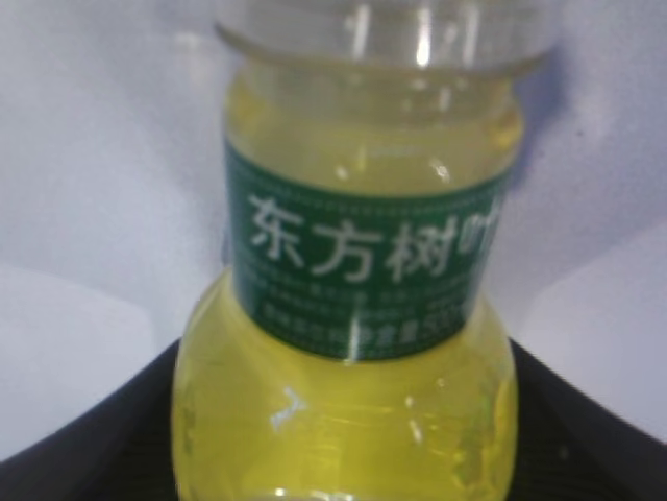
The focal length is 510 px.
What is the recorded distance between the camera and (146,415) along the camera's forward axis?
0.084 meters

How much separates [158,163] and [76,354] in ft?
0.229

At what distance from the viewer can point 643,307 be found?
132 millimetres

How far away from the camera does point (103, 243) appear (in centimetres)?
12.1

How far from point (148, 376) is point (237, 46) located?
0.205ft

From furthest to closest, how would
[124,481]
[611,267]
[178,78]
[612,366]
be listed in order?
1. [612,366]
2. [611,267]
3. [178,78]
4. [124,481]

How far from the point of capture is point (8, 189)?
0.369ft

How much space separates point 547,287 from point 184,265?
0.294ft

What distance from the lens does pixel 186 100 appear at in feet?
0.328

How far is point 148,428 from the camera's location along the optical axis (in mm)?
85

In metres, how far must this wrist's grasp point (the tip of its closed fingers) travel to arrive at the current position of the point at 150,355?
0.059

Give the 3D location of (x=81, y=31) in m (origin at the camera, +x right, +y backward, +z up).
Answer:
(-0.045, -0.093, 0.036)

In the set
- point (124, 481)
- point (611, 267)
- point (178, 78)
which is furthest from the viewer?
point (611, 267)

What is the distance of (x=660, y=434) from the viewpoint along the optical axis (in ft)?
0.544

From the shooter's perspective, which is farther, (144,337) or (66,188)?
(144,337)

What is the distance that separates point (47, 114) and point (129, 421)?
0.203 feet

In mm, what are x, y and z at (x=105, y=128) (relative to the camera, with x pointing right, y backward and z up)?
(-46, -104, 21)

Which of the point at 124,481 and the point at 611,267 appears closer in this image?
the point at 124,481

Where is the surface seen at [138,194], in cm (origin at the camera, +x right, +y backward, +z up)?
(-4.3, -11.3, 0.9)

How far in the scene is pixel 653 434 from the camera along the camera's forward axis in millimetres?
166

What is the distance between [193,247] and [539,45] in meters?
0.085

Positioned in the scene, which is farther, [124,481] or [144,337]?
[144,337]

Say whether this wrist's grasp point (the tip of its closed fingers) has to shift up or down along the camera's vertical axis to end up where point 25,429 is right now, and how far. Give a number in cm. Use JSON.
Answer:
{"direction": "down", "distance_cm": 3.1}

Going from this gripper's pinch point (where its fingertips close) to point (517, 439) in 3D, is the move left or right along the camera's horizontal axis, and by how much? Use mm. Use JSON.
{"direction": "right", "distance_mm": 33}

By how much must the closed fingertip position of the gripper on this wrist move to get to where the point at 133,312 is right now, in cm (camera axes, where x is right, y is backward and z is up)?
(-5.4, -1.4, 1.1)

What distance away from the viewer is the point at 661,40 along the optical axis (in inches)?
3.65

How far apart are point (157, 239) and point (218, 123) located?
0.034 m
